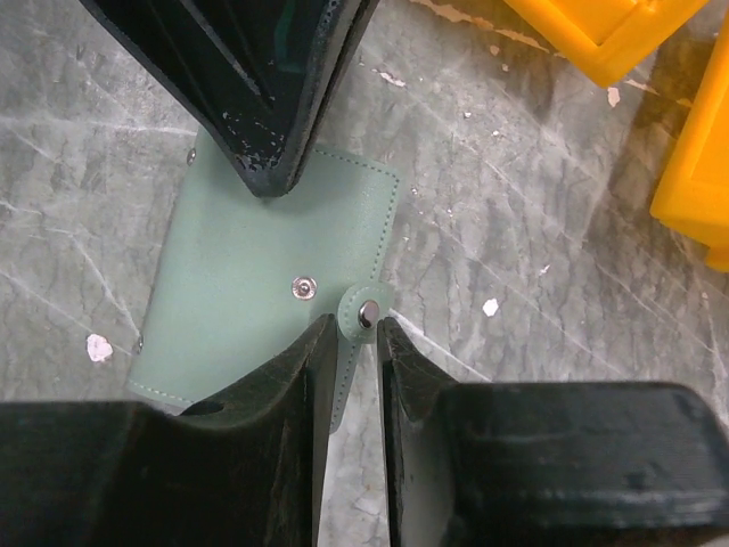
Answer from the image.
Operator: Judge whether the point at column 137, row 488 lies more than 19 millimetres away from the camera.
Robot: Yes.
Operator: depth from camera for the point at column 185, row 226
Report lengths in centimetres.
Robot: 16.0 centimetres.
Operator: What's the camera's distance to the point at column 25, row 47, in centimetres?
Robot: 16.4 centimetres.
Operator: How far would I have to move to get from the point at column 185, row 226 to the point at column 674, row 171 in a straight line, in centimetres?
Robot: 18.9 centimetres.
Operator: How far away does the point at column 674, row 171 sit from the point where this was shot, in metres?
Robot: 0.175 metres.
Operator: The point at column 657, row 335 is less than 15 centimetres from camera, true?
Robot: No.
